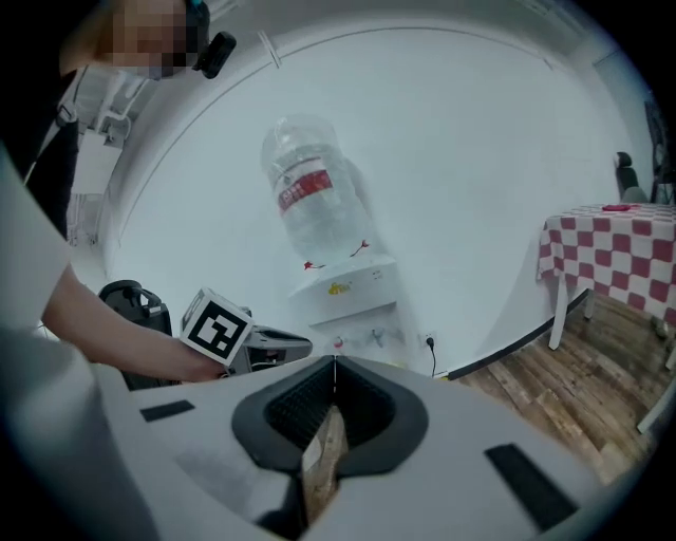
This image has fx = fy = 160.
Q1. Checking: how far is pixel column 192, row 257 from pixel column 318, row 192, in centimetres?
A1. 92.6

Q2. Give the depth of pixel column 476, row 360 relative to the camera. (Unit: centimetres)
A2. 65.6

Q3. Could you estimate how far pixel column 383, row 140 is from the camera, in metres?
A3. 0.512

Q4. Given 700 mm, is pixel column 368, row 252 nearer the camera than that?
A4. Yes

